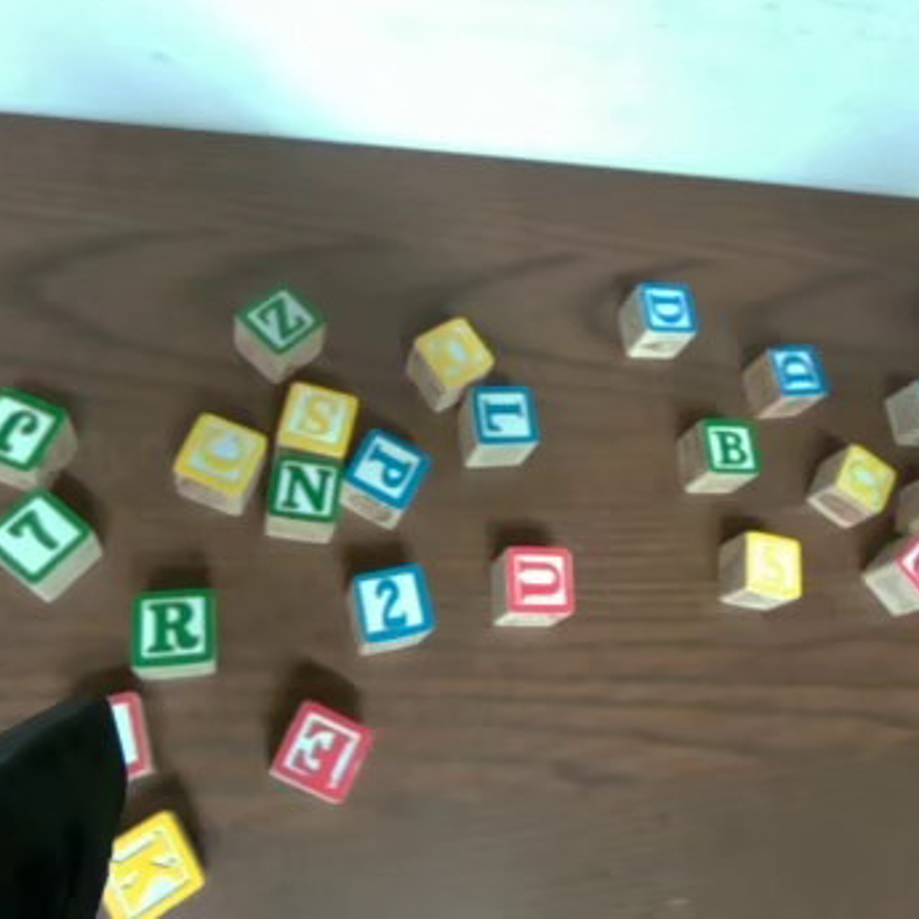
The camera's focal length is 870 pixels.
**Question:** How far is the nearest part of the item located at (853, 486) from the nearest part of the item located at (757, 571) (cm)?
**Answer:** 4.7

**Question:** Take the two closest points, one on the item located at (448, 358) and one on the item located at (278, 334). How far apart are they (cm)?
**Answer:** 4.2

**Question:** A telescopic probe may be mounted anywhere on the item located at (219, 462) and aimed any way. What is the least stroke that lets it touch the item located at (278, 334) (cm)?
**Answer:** 3.8

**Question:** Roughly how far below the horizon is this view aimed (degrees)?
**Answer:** 65

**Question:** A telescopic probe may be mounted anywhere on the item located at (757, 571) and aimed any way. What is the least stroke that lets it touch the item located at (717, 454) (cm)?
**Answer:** 2.8

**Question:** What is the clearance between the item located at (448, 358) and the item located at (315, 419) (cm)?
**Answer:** 3.9

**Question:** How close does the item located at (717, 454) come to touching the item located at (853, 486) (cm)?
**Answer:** 4.5

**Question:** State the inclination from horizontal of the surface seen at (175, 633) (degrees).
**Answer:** 2

